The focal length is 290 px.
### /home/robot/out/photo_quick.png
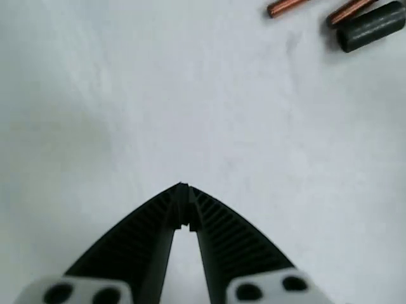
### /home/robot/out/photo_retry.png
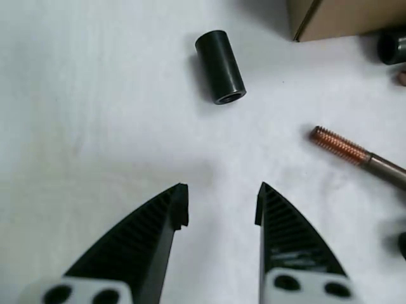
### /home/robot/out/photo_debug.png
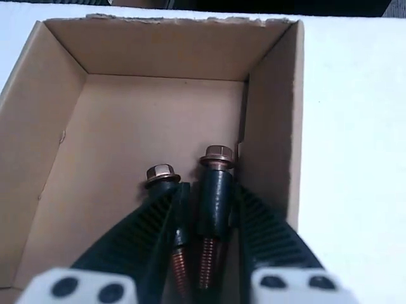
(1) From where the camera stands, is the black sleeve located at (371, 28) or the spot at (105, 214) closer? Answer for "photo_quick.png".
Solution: black sleeve located at (371, 28)
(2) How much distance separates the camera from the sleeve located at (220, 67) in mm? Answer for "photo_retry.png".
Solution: 153
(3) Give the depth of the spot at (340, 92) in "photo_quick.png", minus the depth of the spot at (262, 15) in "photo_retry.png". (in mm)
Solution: 29
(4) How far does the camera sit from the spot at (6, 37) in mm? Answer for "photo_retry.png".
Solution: 180
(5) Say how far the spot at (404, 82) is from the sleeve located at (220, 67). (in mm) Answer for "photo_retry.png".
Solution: 106
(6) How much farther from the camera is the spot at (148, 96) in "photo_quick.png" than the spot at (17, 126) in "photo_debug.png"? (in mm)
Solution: 49
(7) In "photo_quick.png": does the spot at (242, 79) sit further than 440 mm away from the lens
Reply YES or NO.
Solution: NO.
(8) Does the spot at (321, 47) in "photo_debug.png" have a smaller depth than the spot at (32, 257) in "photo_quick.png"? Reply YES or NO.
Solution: YES.
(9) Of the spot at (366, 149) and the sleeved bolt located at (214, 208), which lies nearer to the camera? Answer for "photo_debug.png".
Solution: sleeved bolt located at (214, 208)
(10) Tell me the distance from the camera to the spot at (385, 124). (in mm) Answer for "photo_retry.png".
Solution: 163
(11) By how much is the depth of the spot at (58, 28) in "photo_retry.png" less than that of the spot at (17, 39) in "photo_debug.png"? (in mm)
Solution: 68
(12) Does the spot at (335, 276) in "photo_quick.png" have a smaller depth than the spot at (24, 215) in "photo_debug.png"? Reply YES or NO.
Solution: NO.
